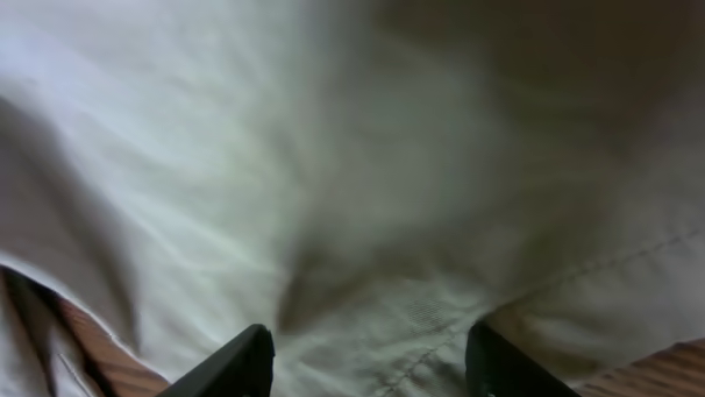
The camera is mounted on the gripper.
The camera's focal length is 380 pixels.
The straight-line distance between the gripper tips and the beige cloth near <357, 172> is 1.7 in.
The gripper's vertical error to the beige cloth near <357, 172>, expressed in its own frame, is 1.6 in up.
